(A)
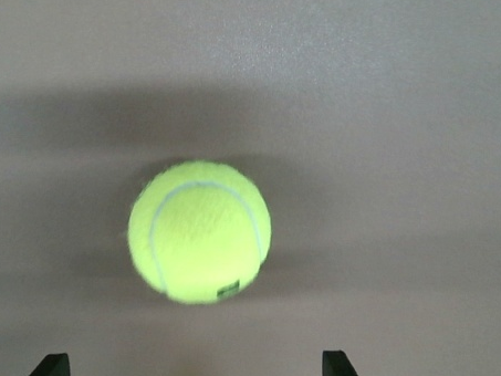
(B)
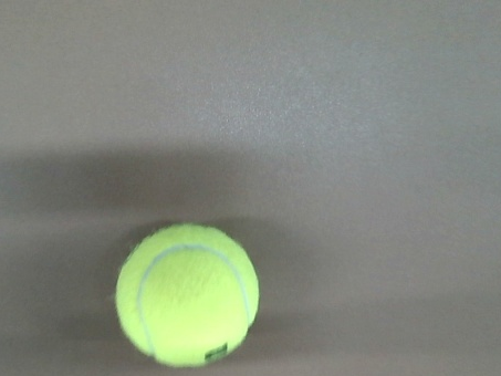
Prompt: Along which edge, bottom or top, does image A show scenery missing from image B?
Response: Bottom

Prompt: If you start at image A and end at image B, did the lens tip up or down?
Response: Up

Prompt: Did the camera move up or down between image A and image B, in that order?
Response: Up

